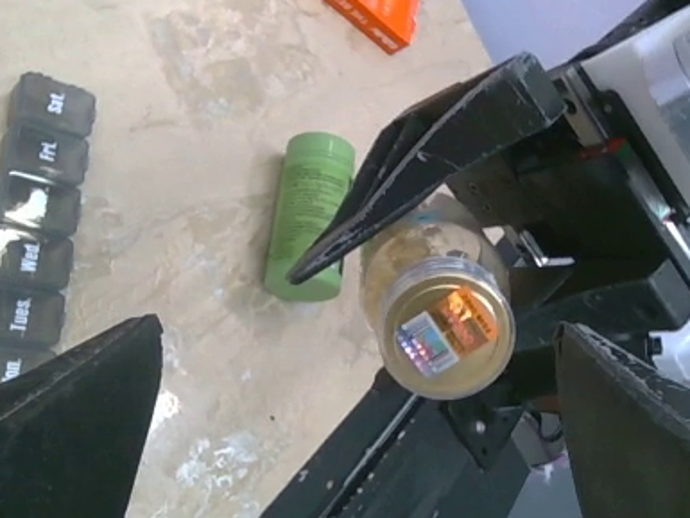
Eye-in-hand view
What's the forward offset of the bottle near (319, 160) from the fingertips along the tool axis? About 26 cm
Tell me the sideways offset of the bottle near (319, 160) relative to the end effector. Left: 4 cm
